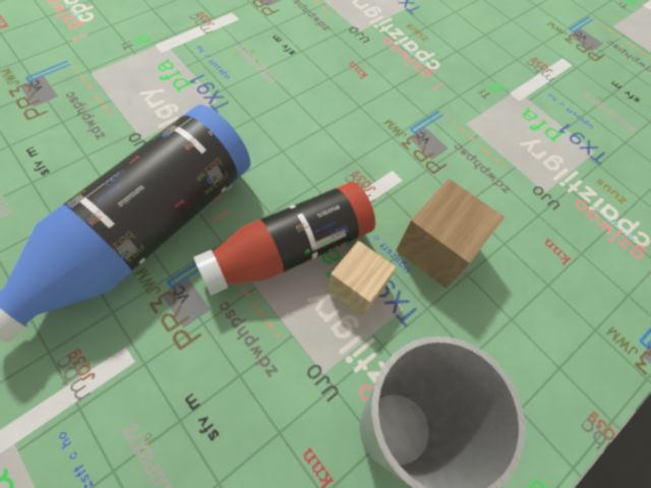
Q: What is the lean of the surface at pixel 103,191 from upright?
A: Roughly 82°.
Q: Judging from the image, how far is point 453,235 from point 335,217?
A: Roughly 86 mm.
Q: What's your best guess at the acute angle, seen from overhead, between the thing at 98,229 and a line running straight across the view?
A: Roughly 51°.
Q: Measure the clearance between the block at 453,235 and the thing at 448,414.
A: Roughly 84 mm.
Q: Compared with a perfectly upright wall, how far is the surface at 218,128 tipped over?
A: Roughly 69°.
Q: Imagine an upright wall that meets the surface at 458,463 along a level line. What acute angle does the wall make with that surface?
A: Roughly 6°.
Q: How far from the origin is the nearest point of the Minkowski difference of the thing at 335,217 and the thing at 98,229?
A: Roughly 26 mm.
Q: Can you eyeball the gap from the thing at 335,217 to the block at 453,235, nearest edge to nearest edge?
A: Roughly 22 mm.
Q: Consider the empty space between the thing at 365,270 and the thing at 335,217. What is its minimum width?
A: Roughly 8 mm.
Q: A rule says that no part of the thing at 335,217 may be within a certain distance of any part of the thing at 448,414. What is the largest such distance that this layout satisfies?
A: Roughly 104 mm.
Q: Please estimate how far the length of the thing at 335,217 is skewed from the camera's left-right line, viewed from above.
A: Roughly 29°.
